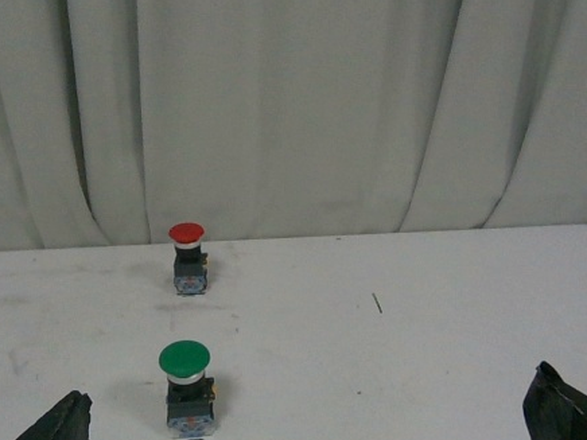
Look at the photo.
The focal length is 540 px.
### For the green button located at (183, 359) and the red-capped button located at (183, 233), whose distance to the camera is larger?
The red-capped button is further.

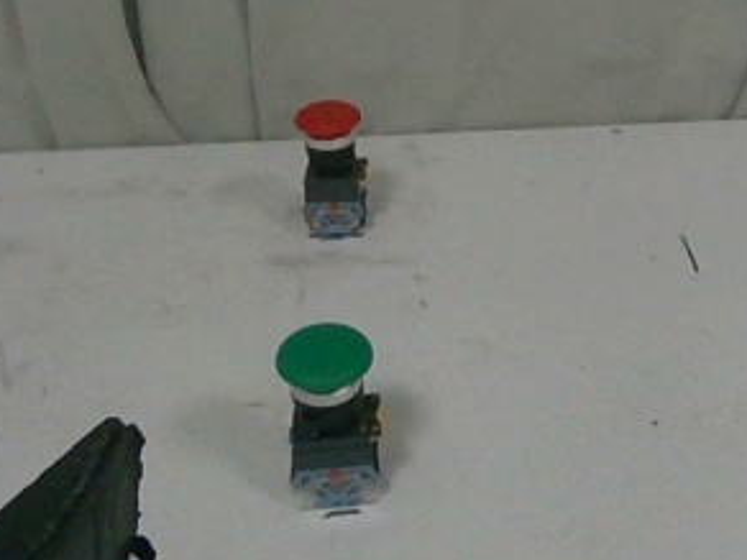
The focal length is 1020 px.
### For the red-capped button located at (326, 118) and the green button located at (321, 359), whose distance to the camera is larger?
The red-capped button is further.

